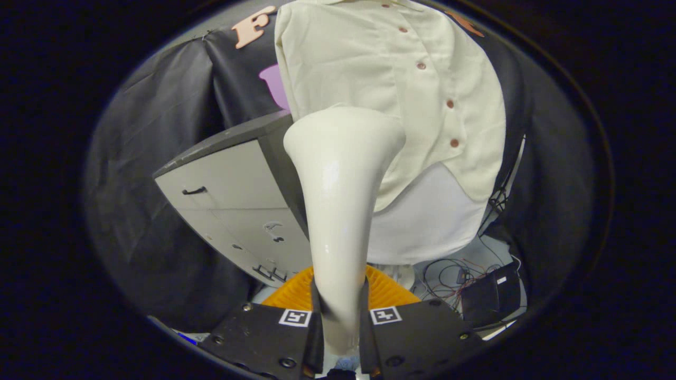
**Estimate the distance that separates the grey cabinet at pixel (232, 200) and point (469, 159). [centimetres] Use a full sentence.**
Point (469, 159) lies at a distance from the grey cabinet at pixel (232, 200) of about 47 centimetres.

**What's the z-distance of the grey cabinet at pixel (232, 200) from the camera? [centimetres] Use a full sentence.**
The image puts the grey cabinet at pixel (232, 200) at a depth of 31 centimetres.

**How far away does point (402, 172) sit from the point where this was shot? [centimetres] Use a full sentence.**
The camera is separated from point (402, 172) by 27 centimetres.

